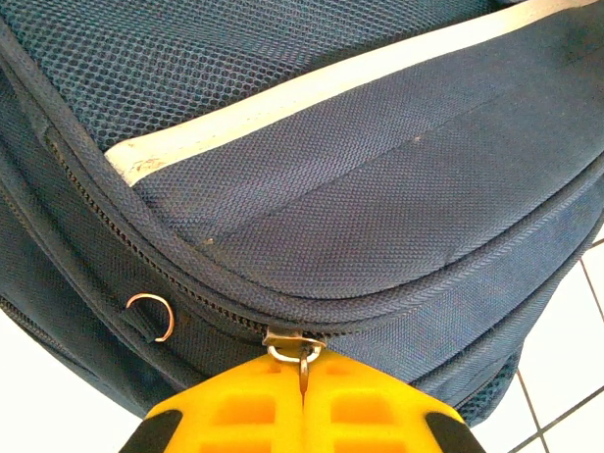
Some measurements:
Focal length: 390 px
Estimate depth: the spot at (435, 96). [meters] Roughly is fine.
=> 0.13
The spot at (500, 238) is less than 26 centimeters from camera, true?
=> yes
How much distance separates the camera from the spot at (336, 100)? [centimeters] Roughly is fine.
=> 11
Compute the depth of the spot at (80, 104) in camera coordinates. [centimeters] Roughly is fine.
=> 10
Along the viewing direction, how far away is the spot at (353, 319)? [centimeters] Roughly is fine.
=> 9
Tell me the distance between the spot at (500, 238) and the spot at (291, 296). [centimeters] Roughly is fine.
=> 7
